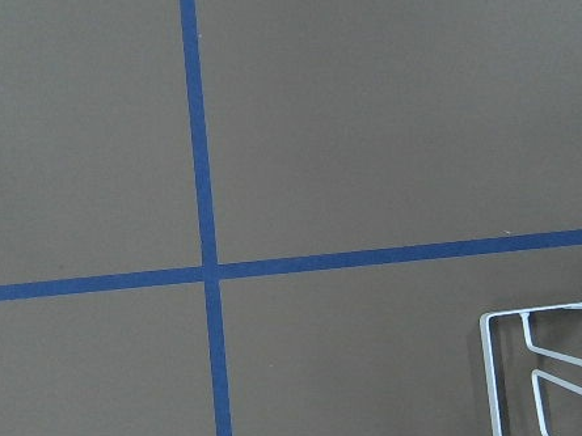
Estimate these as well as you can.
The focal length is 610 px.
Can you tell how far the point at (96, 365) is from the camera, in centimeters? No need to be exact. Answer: 40
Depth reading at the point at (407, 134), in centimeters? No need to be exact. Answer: 41
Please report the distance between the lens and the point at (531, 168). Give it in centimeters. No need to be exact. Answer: 41
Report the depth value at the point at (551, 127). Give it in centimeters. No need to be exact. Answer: 41
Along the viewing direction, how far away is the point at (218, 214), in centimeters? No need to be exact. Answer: 41
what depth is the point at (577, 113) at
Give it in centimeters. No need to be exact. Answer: 41
